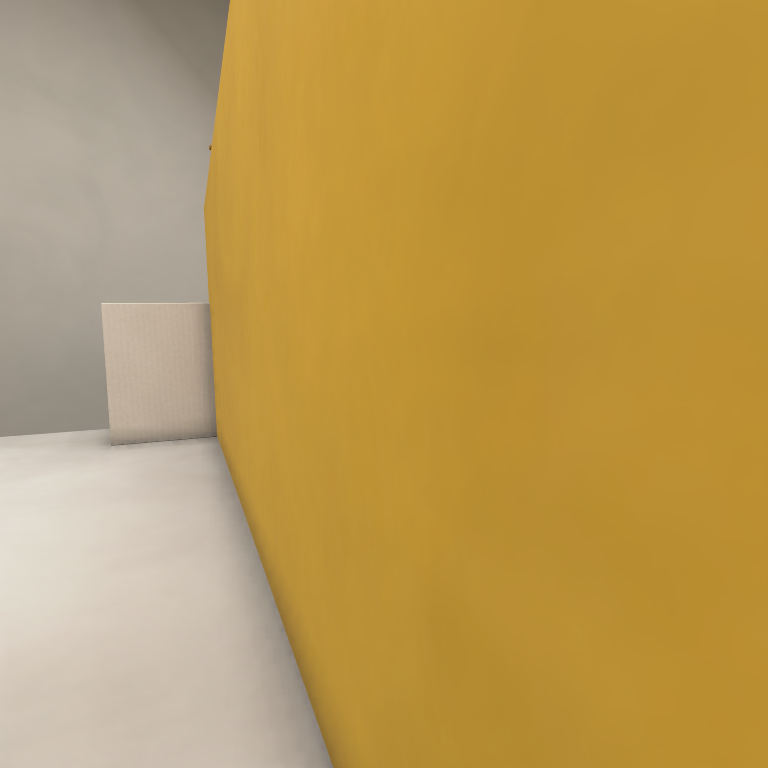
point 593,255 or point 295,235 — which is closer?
point 593,255

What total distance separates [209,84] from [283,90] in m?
2.033

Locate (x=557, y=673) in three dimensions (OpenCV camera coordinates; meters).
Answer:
(0.027, 0.044, 0.080)

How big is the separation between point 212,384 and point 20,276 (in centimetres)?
115.9

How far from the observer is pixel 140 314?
40.83 inches

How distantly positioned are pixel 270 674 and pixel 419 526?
230 millimetres

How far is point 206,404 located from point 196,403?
20mm

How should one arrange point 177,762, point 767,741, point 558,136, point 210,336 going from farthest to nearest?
point 210,336
point 177,762
point 558,136
point 767,741

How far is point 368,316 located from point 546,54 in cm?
8.8

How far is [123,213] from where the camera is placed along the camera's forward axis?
1.865 m

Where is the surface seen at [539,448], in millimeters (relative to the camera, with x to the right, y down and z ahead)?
(24, 10, 81)

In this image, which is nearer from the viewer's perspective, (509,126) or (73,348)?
(509,126)

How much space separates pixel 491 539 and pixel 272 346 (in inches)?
9.96

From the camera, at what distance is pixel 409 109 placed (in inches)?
4.68

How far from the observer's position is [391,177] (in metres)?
0.131

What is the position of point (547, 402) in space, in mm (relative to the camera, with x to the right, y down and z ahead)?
(25, 3, 79)

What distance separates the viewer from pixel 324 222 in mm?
194

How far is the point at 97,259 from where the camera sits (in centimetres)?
184.6

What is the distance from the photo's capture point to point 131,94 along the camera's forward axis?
1.850 meters

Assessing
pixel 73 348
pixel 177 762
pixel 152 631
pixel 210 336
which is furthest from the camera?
pixel 73 348

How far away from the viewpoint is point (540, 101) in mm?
77

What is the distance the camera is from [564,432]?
0.076 metres

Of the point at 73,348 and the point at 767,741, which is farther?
the point at 73,348
